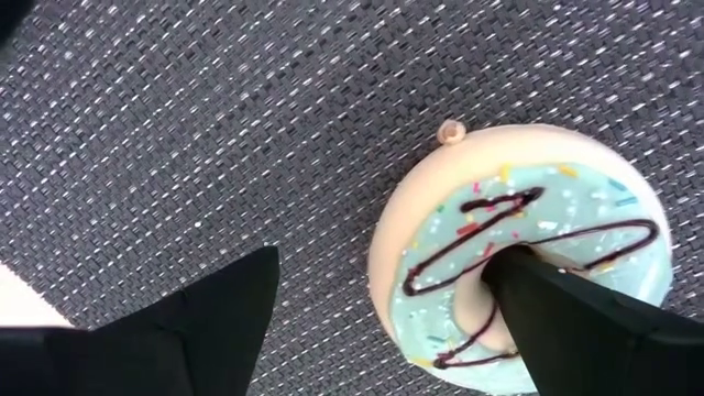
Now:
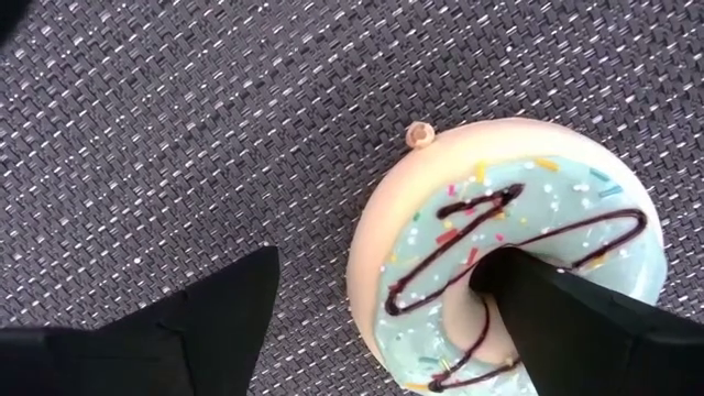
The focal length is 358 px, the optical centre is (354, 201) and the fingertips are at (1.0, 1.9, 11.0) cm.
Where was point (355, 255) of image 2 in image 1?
[379, 237]
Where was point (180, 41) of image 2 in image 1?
[208, 37]
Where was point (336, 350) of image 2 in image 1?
[357, 321]
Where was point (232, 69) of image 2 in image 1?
[256, 62]
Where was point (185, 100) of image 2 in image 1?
[214, 92]
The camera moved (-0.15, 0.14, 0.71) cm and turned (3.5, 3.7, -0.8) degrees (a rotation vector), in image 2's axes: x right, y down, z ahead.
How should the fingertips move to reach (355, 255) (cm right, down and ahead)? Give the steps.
Same point in image 1: (379, 237)
Lens distortion: small
With the camera's turn undone = (379, 237) rotated by (-3.5, -3.7, 0.8) degrees = (355, 259)
Disparity in y = 259 - 255 = 4 px, too small to triangulate
Depth: about 9.5 cm
Right of the camera = (x - centre x) * depth / focal length = (355 - 354) * 9.5 / 358 = 0.0 cm
Down from the camera = (y - centre y) * depth / focal length = (255 - 201) * 9.5 / 358 = 1.4 cm
From the fingertips = (right, down, depth) - fingertips = (0.0, 1.4, 9.5) - (1.0, 1.9, 11.0) = (-1.0, -0.5, -1.5) cm
Between the fingers? yes
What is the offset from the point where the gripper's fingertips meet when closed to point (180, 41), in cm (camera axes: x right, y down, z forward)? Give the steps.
Same point in image 1: (208, 37)
Lens distortion: small
With the camera's turn undone = (208, 37) rotated by (-3.5, -3.7, 0.8) degrees = (187, 56)
Disparity in y = 56 - 41 = 15 px
Pixels from centre = 56 - 201 = -145 px
Depth = (focal length * move down - pixels from centre * move ahead) / disparity = (358 * 0.14 - (-145) * 0.71) / 15 = (50.12 - (-102.95)) / 15 = 153.07 / 15 = 10.2 cm
Right of the camera = (x - centre x) * depth / focal length = (180 - 354) * 10.2 / 358 = -5.0 cm
Down from the camera = (y - centre y) * depth / focal length = (41 - 201) * 10.2 / 358 = -4.6 cm
From the fingertips = (right, down, depth) - fingertips = (-5.0, -4.6, 10.2) - (1.0, 1.9, 11.0) = (-6.0, -6.5, -0.8) cm
Between the fingers? no
